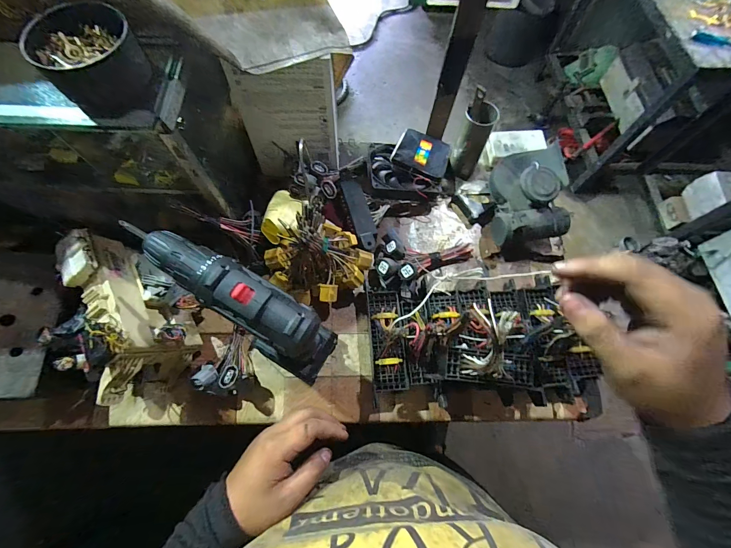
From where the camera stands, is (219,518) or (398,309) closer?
(219,518)

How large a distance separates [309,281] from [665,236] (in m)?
1.614

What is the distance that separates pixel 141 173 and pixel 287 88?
0.698 feet

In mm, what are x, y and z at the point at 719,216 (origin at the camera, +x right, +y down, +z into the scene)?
(1344, -221, 1206)

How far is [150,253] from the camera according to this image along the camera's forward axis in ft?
0.959

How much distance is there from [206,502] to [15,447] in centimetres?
127.2

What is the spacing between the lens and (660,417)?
204mm

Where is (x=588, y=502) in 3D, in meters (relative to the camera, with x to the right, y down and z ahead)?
(0.717, 0.734, 1.021)

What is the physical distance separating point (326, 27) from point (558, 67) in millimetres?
1990

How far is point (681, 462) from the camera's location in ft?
0.682

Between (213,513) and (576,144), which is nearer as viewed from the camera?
(213,513)

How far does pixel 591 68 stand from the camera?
170.3 cm

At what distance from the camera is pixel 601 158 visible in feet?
4.827

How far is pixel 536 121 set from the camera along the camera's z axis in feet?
5.827

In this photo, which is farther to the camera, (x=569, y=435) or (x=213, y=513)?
(x=569, y=435)

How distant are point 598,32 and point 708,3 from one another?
0.528m

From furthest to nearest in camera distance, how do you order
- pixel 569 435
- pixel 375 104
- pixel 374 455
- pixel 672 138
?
1. pixel 375 104
2. pixel 672 138
3. pixel 569 435
4. pixel 374 455

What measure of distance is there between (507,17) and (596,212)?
47.56 inches

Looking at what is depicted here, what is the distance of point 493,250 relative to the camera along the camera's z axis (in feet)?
1.795

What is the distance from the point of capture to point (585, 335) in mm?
196

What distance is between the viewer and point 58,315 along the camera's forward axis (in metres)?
0.401

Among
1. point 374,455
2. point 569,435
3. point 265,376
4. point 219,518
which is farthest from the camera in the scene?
point 569,435

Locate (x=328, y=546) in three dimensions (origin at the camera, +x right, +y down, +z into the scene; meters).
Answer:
(-0.024, 0.181, 0.211)
